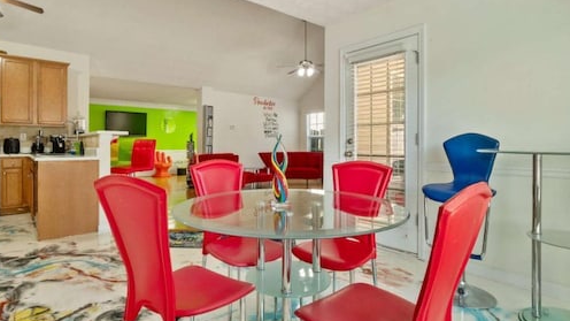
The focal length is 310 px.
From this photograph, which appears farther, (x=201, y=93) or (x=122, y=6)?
(x=201, y=93)

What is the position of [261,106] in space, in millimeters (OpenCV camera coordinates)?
(-740, -1654, 9235)

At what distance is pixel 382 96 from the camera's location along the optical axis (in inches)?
133

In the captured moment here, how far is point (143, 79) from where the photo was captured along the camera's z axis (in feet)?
22.1

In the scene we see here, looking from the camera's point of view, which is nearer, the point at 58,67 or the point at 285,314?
the point at 285,314

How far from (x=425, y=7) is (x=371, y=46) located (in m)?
0.62

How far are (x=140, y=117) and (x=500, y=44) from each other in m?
9.99

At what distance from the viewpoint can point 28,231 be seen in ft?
12.1

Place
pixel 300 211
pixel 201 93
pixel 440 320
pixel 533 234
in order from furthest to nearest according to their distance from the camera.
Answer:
1. pixel 201 93
2. pixel 533 234
3. pixel 300 211
4. pixel 440 320

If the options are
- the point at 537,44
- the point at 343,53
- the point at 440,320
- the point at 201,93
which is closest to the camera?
the point at 440,320

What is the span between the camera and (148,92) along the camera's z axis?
8866 mm

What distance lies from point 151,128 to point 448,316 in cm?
1076

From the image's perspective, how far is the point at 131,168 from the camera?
18.8 ft

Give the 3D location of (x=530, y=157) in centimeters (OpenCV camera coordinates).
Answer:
(189, -3, 251)

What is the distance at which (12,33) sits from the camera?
15.0ft

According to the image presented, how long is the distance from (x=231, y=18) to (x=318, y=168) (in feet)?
12.9

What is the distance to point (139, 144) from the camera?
6.81 meters

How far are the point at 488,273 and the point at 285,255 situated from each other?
7.22 feet

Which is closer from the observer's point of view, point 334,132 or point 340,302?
point 340,302

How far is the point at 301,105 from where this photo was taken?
405 inches

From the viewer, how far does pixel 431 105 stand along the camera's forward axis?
302 cm

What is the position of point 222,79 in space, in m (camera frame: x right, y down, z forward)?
(-1.64, -2.10, 7.81)

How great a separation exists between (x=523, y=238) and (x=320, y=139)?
7646mm
